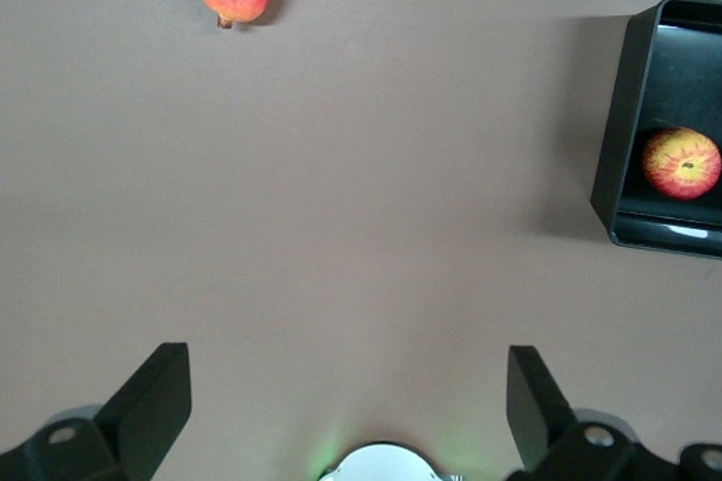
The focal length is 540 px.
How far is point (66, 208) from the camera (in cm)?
69.6
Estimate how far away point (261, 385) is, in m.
0.73
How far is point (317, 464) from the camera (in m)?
0.74
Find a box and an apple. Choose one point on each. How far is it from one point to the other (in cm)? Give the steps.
Box: at (699, 62), depth ≈ 58.8 cm
Apple: at (679, 162), depth ≈ 54.8 cm
Offset in the image plane ≈ 11.9 cm
Depth offset = 58.8 - 54.8 = 4.0 cm
Distance = √(offset in the image plane² + depth offset²) = √(11.9² + 4.0²) = 12.6 cm
